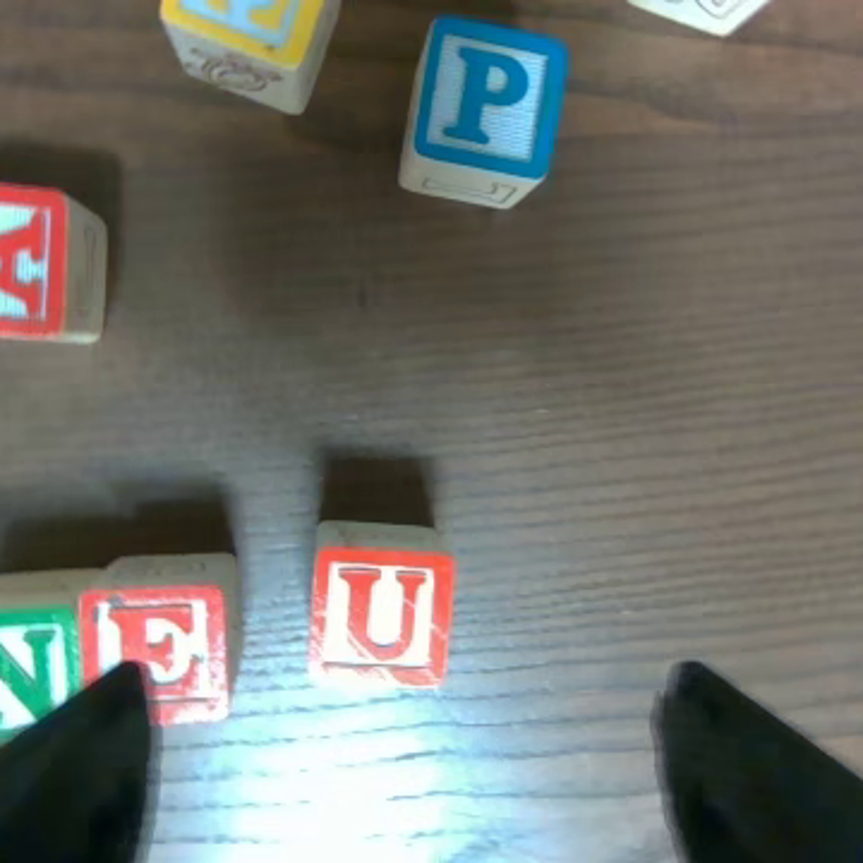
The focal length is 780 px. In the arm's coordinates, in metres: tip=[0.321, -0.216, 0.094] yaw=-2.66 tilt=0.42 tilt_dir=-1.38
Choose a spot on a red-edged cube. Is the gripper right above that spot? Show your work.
Red-edged cube: pixel (382, 595)
Going straight down, the gripper lands at: (353, 570)
Offset right in the picture ≈ 0.006 m
Offset up in the picture ≈ -0.005 m
Picture right, in the arm's axes = (cos(yaw), sin(yaw)) = (cos(-2.66), sin(-2.66)) = (-0.886, -0.463)
Picture up, in the arm's axes = (-sin(yaw), cos(yaw)) = (0.463, -0.886)
Move = offset right · picture right + offset up · picture up = 0.006 · (-0.886, -0.463) + (-0.005) · (0.463, -0.886) = (-0.008, 0.002) m
Goal = tip + move = (0.321, -0.216) + (-0.008, 0.002) = (0.313, -0.214) m
Length of the move = √((-0.008)² + 0.002²) = 0.008 m
Lined up (within 0.02 m)? 0.008 < 0.02, so yes
